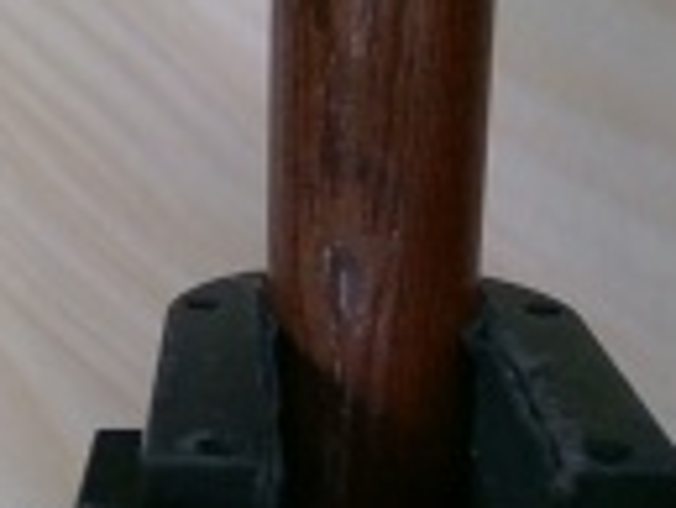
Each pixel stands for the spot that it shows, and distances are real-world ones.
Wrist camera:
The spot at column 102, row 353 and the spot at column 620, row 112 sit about 0.091 meters from each other.
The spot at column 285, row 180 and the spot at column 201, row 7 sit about 0.106 meters from each other.
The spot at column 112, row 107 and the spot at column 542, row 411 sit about 0.120 meters from each other.
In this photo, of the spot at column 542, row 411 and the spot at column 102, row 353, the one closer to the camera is the spot at column 542, row 411.
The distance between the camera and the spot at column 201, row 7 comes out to 0.186 meters.
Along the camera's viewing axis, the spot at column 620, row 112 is 0.187 meters out.
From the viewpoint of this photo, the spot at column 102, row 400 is 0.173 meters away.
